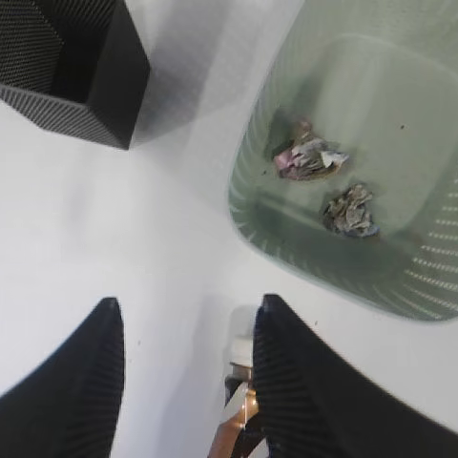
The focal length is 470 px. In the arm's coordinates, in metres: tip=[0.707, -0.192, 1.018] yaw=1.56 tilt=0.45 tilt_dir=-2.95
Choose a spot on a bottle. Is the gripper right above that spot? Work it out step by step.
Bottle: pixel (240, 438)
Spot straight below the gripper: (210, 250)
Error right in the image ~ 0.019 m
Error up in the image ~ -0.112 m
Image right, in the arm's axes = (cos(yaw), sin(yaw)) = (cos(1.56), sin(1.56)) = (0.011, 1.000)
Image up, in the arm's axes = (-sin(yaw), cos(yaw)) = (-1.000, 0.011)
Move = error right * image right + error up * image up = 0.019 * (0.011, 1.000) + (-0.112) * (-1.000, 0.011) = (0.112, 0.018) m
Goal = tip + move = (0.707, -0.192) + (0.112, 0.018) = (0.819, -0.174) m
Length of the move = sqrt(0.112**2 + 0.018**2) = 0.113 m
Lined up (within 0.02 m)? 0.113 >= 0.02, so no
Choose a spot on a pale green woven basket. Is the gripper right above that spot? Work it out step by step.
Pale green woven basket: pixel (391, 76)
Spot straight below the gripper: (210, 250)
Error right in the image ~ 0.133 m
Error up in the image ~ 0.127 m
Image right, in the arm's axes = (cos(yaw), sin(yaw)) = (cos(1.56), sin(1.56)) = (0.011, 1.000)
Image up, in the arm's axes = (-sin(yaw), cos(yaw)) = (-1.000, 0.011)
Move = error right * image right + error up * image up = 0.133 * (0.011, 1.000) + 0.127 * (-1.000, 0.011) = (-0.126, 0.134) m
Goal = tip + move = (0.707, -0.192) + (-0.126, 0.134) = (0.581, -0.058) m
Length of the move = sqrt((-0.126)**2 + 0.134**2) = 0.184 m
Lined up (within 0.02 m)? 0.184 >= 0.02, so no
